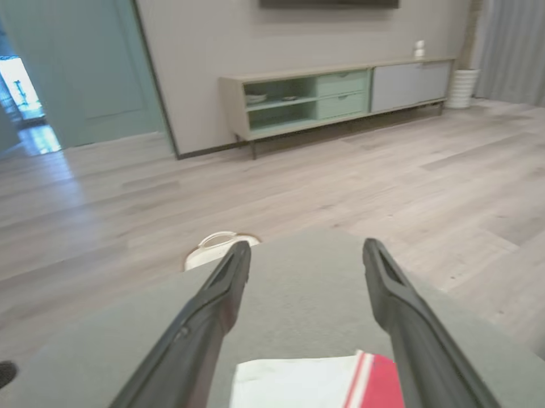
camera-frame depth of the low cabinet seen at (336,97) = 6.6 feet
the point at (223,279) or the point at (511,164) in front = the point at (223,279)
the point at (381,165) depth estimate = 5.4 feet
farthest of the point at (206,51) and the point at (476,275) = the point at (206,51)
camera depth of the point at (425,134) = 6.9 feet
